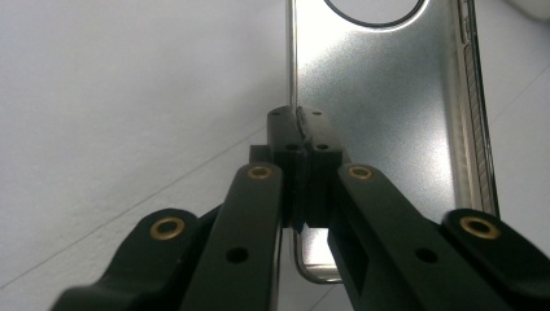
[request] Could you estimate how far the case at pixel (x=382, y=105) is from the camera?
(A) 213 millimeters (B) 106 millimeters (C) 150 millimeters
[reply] C
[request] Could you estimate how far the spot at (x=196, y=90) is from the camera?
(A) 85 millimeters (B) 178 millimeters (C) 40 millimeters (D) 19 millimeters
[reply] B
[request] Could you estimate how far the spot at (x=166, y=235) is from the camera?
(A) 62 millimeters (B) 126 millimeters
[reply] A
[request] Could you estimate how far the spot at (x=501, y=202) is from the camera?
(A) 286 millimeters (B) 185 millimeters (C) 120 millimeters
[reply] B
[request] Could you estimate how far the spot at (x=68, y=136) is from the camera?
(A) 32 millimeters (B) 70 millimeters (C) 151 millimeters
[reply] C
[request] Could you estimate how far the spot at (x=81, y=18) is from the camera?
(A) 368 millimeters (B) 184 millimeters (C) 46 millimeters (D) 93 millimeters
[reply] B
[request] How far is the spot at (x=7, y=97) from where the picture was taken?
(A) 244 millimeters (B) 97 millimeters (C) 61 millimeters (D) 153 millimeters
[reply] D
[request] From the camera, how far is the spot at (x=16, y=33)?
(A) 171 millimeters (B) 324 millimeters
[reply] A
